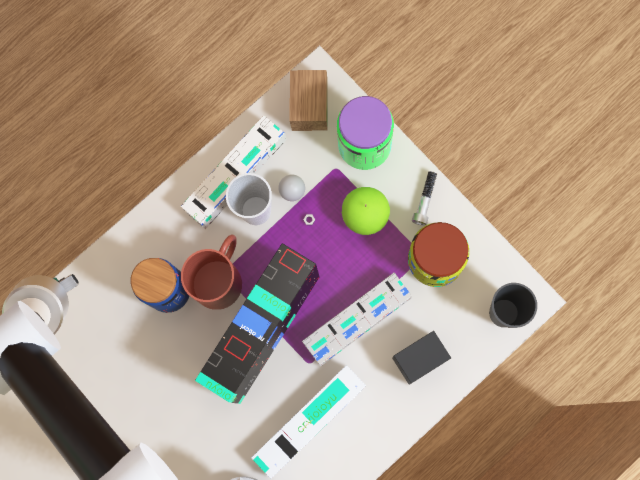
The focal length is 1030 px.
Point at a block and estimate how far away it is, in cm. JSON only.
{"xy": [308, 100], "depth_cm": 161.8}
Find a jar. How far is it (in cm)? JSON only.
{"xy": [159, 285], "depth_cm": 150.0}
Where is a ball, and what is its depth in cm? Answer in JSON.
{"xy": [291, 187], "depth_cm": 160.8}
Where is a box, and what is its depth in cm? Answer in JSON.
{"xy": [308, 422], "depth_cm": 155.3}
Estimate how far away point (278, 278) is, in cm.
148.2
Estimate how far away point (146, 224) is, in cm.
165.1
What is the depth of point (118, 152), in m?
2.611
